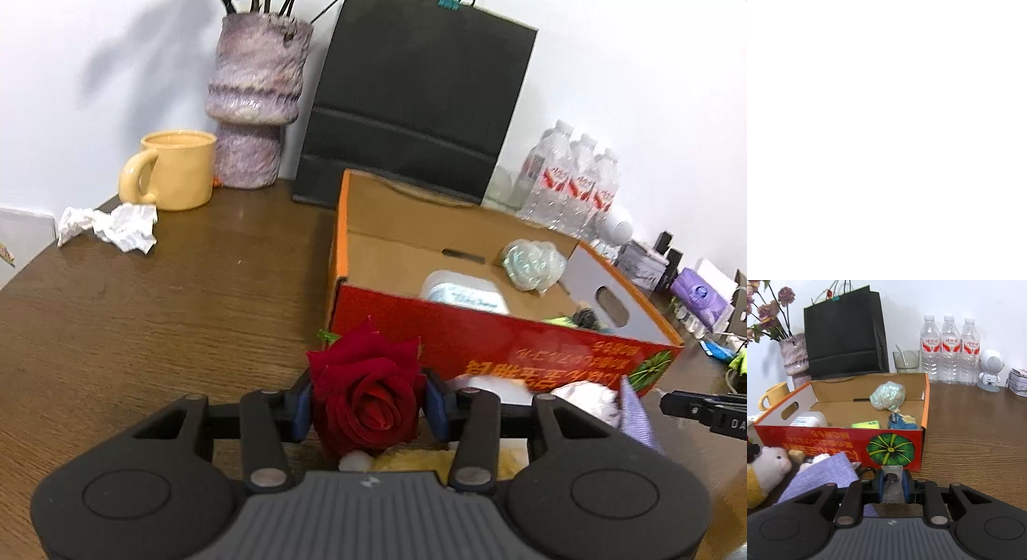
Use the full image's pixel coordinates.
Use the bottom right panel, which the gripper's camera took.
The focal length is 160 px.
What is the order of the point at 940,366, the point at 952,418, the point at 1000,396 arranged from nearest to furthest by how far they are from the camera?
the point at 952,418
the point at 1000,396
the point at 940,366

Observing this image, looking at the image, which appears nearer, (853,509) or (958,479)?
(853,509)

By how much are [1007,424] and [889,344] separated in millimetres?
437

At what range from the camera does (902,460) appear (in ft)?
0.64

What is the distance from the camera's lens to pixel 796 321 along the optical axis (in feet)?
1.70

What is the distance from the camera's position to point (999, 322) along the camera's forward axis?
0.36 meters

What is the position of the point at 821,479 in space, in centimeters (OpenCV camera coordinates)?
(-7.4, 6.6, 16.0)

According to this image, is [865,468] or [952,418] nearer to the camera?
[865,468]

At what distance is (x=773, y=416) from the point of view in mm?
301

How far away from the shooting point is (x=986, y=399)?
37.7 cm

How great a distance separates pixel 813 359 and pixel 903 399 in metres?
0.35

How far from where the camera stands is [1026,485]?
148mm

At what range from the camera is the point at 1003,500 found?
0.14 m

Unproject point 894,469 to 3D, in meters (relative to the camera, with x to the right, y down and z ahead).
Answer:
(0.006, 0.041, 0.129)

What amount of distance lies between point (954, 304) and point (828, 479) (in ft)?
1.86

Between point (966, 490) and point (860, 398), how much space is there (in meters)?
0.38

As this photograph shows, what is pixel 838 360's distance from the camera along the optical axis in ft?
1.52
